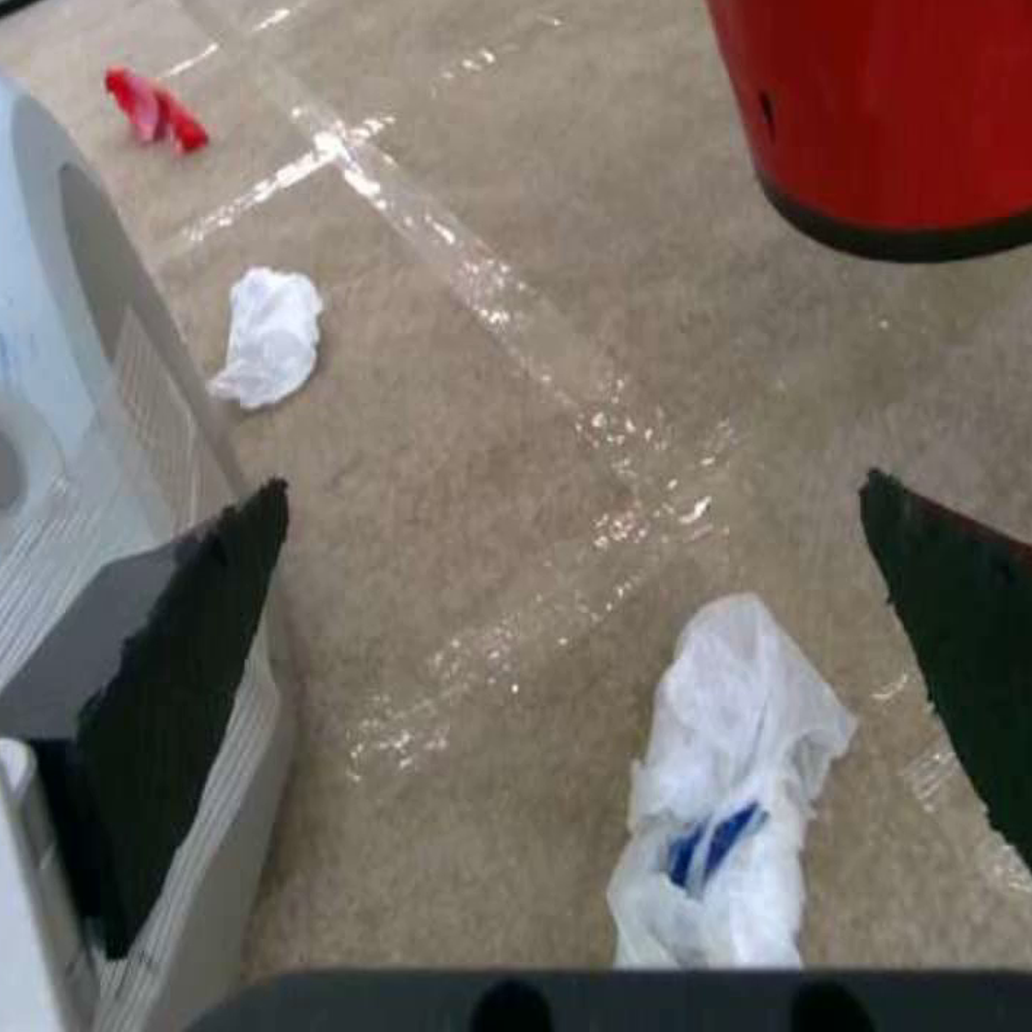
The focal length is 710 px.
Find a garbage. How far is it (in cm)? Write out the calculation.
Pixel: (706, 891)
Opposite edges: (633, 768), (812, 810)
Size in pixels = √((812 − 633)² + (810 − 768)²) = 184 px
Physical size ≈ 6.1 cm
Distance = focal length × physical size / size in pixels = 710 × 6.1 / 184 = 23.5 cm
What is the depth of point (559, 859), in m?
0.279
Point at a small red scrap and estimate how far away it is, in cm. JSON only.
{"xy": [149, 105], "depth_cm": 94.8}
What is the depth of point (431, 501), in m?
0.414
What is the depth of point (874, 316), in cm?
41.1
